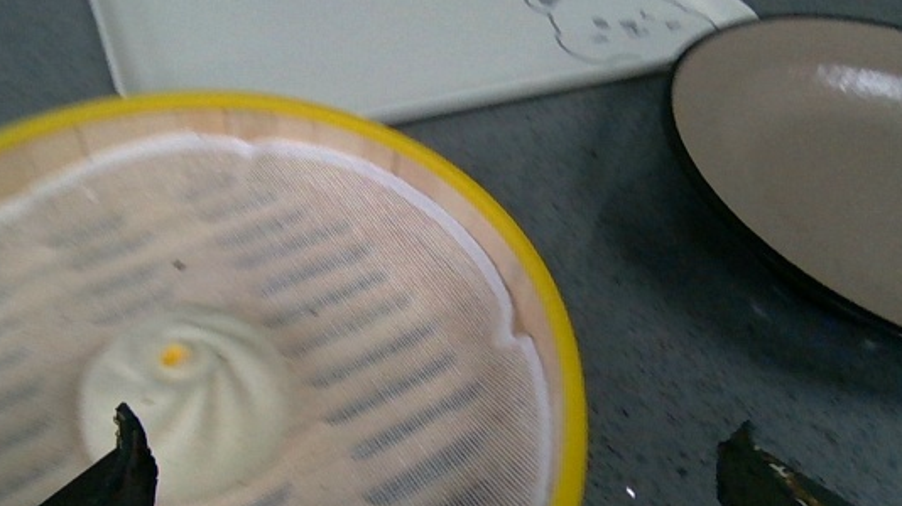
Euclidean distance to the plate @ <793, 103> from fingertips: 33.7 centimetres.
